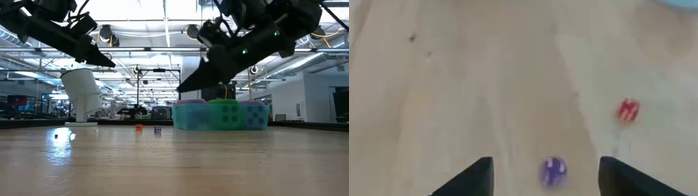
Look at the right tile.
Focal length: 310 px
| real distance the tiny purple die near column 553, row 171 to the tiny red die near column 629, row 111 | 9.4 centimeters |
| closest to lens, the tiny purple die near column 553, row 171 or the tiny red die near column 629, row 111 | the tiny purple die |
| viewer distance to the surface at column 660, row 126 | 25.1 centimeters |
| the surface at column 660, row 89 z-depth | 28.2 centimeters |
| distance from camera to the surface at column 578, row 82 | 27.3 centimeters |
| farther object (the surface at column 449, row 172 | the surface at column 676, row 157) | the surface at column 676, row 157 |
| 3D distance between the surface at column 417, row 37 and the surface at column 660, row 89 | 23.0 centimeters |
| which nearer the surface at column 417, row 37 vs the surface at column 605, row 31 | the surface at column 417, row 37 |
